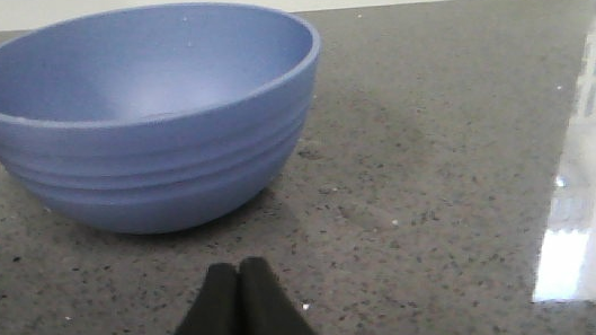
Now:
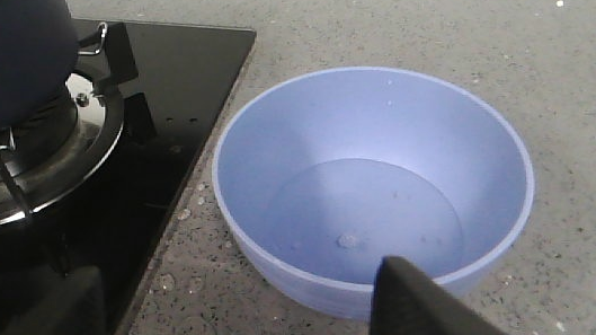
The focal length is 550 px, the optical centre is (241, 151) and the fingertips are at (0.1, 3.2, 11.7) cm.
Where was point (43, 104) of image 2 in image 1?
out of view
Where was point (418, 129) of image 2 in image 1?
[219, 57]
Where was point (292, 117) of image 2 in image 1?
[77, 61]
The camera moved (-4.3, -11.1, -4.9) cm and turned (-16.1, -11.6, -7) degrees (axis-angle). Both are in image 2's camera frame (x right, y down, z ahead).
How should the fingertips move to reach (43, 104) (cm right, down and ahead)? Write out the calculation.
Match in image 1: out of view, so can't triangulate
Depth by eye ≈ 33.4 cm
Right of the camera = (x − centre x) × depth / focal length = (43 − 241) × 33.4 / 550 = -12.0 cm
Down from the camera = (y − centre y) × depth / focal length = (104 − 151) × 33.4 / 550 = -2.9 cm
From the fingertips = (right, down, depth) − fingertips = (-12.0, -2.9, 33.4) − (0.1, 3.2, 11.7) = (-12.1, -6.1, 21.7) cm
If I closed now, would that point be between the fingertips? no
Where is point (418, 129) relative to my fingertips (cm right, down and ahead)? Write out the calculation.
Match in image 1: (219, 57)
Lens distortion: small
With the camera's turn undone = (219, 57) rotated by (16.1, 11.6, 7) degrees = (358, -113)
Parallax in y = -113 − 129 = -242 px
Pixels from centre = -113 − 151 = -264 px
Depth = (focal length × move down − pixels from centre × move ahead) / parallax = (550 × (-11.1) − (-264) × (-4.9)) / (-242) = (-6105 − 1293.6) / (-242) = -7398.6 / (-242) = 30.6 cm
Right of the camera = (x − centre x) × depth / focal length = (418 − 241) × 30.6 / 550 = 9.8 cm
Down from the camera = (y − centre y) × depth / focal length = (129 − 151) × 30.6 / 550 = -1.2 cm
From the fingertips = (right, down, depth) − fingertips = (9.8, -1.2, 30.6) − (0.1, 3.2, 11.7) = (9.7, -4.4, 18.9) cm
If I closed now, would that point be between the fingertips? no
